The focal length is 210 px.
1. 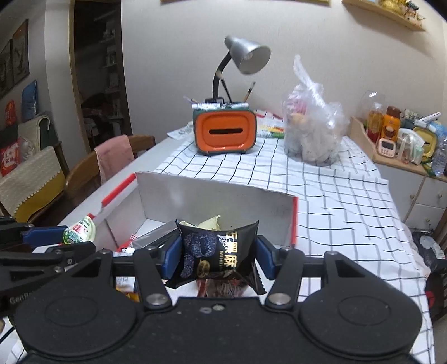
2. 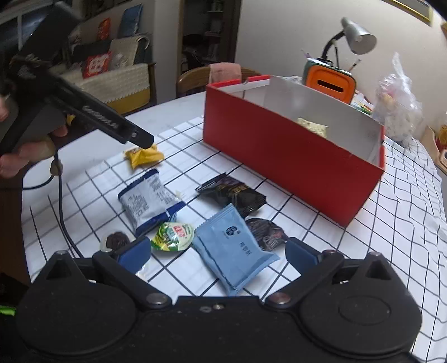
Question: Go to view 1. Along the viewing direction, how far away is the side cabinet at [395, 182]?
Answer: about 19.8 inches

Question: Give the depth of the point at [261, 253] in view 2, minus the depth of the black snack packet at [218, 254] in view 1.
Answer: 2.2 inches

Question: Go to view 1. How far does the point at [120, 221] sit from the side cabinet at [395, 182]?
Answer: about 30.3 inches

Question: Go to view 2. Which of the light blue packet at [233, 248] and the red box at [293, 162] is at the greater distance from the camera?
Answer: the red box

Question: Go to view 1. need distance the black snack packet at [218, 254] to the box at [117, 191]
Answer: about 10.0 inches

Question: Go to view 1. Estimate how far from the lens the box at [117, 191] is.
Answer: about 12.2 inches

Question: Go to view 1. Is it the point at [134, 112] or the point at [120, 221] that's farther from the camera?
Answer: the point at [134, 112]

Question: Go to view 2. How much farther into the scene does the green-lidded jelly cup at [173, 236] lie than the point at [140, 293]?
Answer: about 6.0 inches

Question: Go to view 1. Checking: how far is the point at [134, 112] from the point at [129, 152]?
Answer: about 21.4 inches

